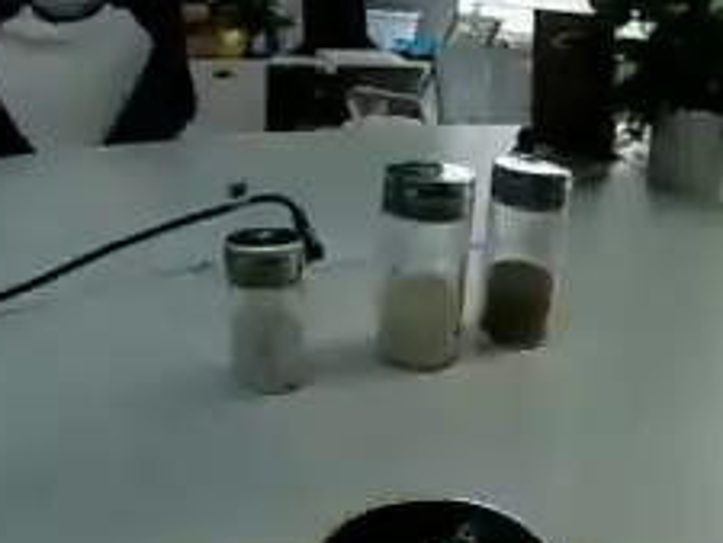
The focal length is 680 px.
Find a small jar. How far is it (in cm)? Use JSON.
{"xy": [265, 255], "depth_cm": 35.5}
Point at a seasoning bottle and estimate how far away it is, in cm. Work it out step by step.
Position in the image: (428, 197)
Edges: (384, 264), (465, 266)
Size in pixels = √((465 − 384)² + (266 − 264)²) = 81 px
Real size ≈ 4.9 cm
Depth = focal length × real size ÷ size in pixels = 680 × 4.9 ÷ 81 = 41.1 cm
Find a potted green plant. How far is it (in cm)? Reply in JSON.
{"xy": [714, 53], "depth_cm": 87.5}
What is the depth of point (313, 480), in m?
0.314
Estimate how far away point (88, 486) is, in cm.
28.3
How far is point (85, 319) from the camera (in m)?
0.444
